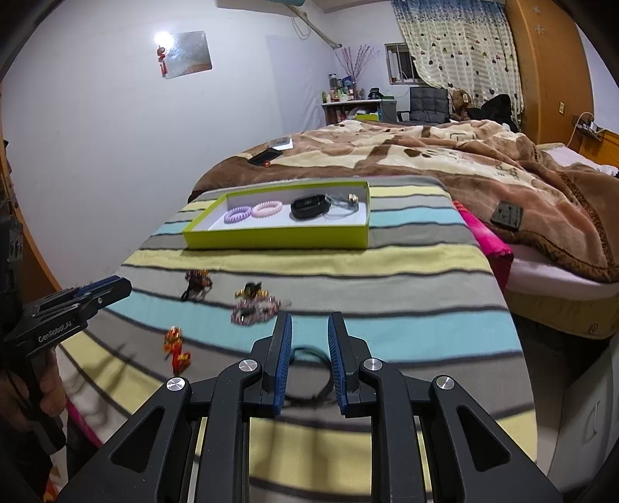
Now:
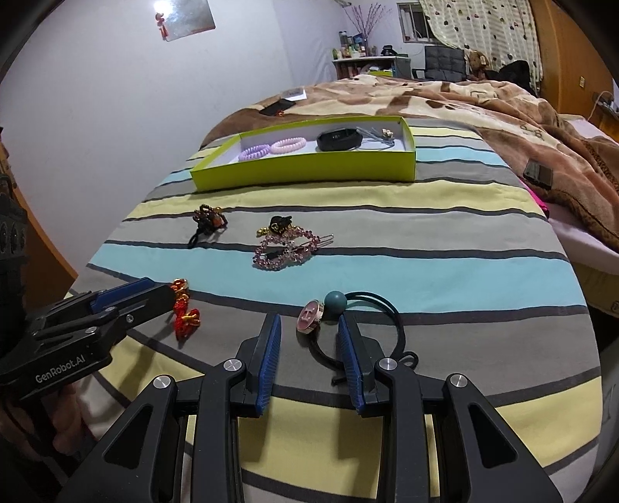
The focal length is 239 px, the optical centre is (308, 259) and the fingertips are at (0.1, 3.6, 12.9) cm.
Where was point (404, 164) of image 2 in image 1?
[357, 236]
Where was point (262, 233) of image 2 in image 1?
[239, 294]
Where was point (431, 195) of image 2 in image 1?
[379, 263]
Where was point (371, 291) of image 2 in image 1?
[317, 346]
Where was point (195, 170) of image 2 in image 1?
[186, 231]
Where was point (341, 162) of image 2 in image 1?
[305, 234]
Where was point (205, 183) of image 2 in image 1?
[194, 243]
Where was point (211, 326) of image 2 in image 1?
[199, 365]
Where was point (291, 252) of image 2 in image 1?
[259, 313]
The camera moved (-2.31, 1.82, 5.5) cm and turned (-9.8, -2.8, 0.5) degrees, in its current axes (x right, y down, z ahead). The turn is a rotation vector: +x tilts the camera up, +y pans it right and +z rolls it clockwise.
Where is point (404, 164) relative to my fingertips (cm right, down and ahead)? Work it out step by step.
Match in image 1: (357, 236)
Lens distortion: too large to triangulate
Estimated depth ≈ 20.4 cm
Right of the camera ≈ 9.3 cm
Down from the camera ≈ -9.2 cm
Offset = (right, down, depth) − fingertips = (9.3, -9.2, 20.4) − (0.1, 3.6, 12.9) = (9.2, -12.8, 7.5) cm
If I closed now, would that point be between the fingertips? no
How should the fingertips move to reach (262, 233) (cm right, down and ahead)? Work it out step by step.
Match in image 1: (239, 294)
Lens distortion: too large to triangulate
Estimated depth ≈ 20.1 cm
Right of the camera = (x − centre x) × depth ÷ focal length = (262 − 308) × 20.1 ÷ 239 = -3.9 cm
Down from the camera = (y − centre y) × depth ÷ focal length = (233 − 259) × 20.1 ÷ 239 = -2.2 cm
Offset = (right, down, depth) − fingertips = (-3.9, -2.2, 20.1) − (0.1, 3.6, 12.9) = (-4.0, -5.8, 7.2) cm
If I closed now, would that point be between the fingertips? no
